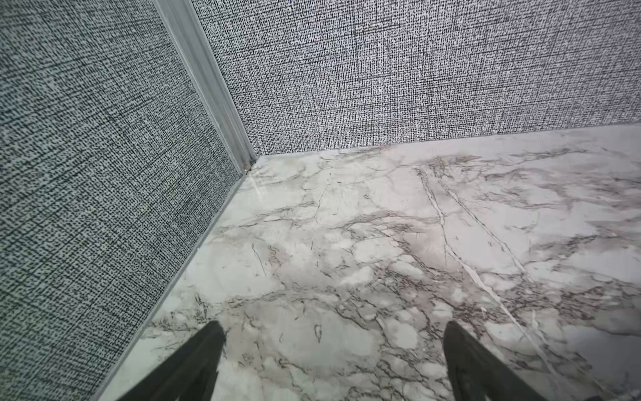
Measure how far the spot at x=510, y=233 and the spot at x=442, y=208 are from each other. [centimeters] Approximately 7.2 cm.
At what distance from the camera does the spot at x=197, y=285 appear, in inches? Approximately 11.0 in.
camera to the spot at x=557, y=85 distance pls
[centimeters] Approximately 35.1 cm.
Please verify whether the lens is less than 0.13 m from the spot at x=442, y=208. No.
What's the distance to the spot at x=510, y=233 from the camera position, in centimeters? Approximately 25.1 cm.
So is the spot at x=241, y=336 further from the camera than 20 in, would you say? No.
